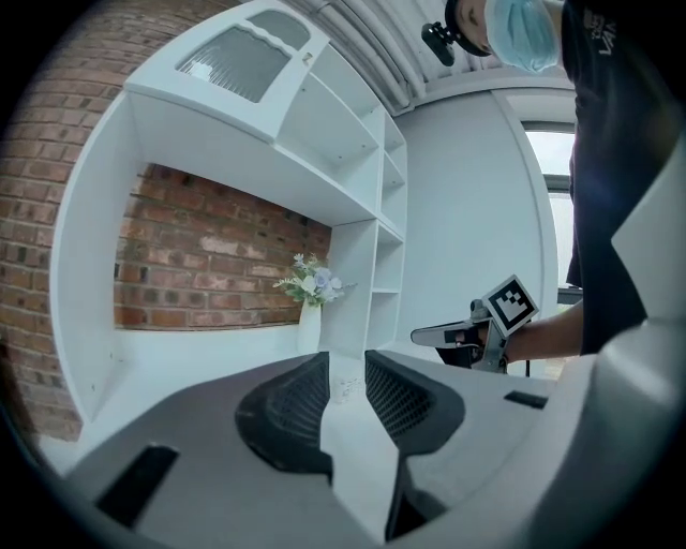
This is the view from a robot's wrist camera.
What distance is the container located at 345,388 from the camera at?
~30.4 cm
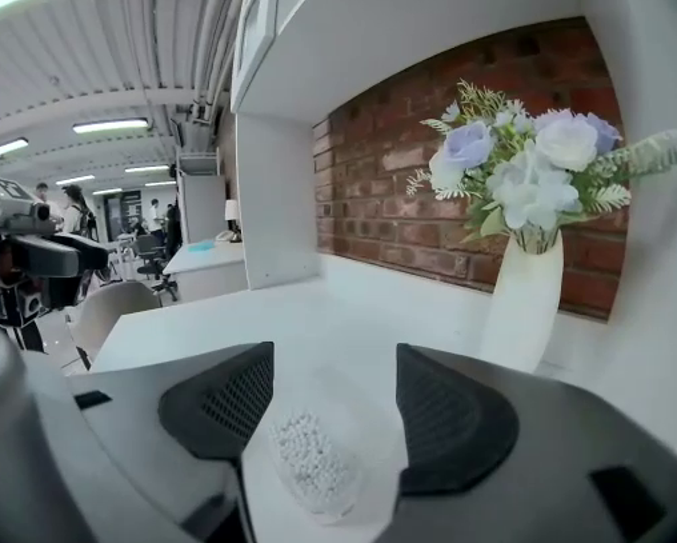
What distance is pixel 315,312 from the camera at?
~44.5 cm
